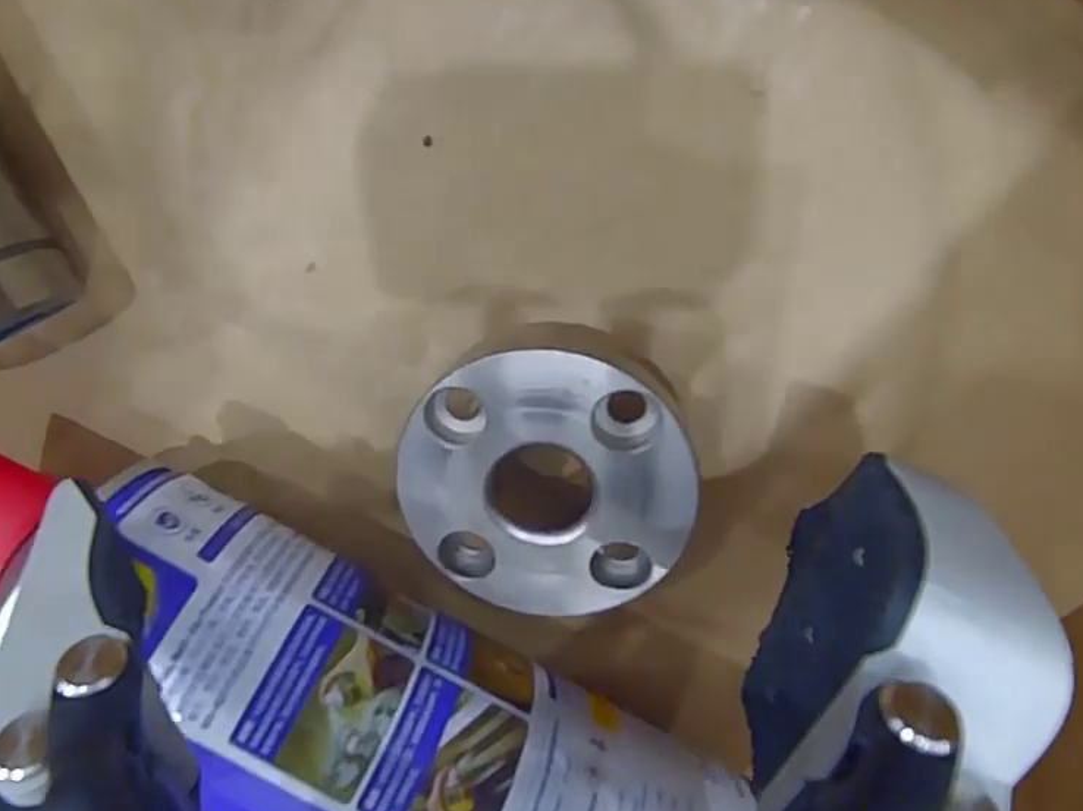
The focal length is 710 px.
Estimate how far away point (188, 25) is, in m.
0.124
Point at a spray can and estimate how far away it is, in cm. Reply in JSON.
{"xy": [377, 747], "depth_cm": 12.8}
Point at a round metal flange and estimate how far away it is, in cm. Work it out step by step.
Position in the image: (546, 477)
Edge pixels: (396, 481), (699, 481)
Size in pixels = 699 − 396 = 303 px
Real size ≈ 5.6 cm
Depth = focal length × real size / size in pixels = 710 × 5.6 / 303 = 13.1 cm
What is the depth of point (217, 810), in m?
0.124
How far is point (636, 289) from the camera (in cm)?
12.9
